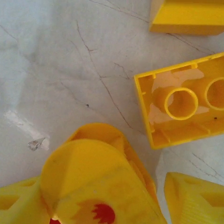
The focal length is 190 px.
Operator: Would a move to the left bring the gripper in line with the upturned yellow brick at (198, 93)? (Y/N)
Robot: N
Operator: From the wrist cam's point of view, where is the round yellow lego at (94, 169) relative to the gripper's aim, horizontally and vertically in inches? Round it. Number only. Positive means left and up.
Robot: [0, 1]
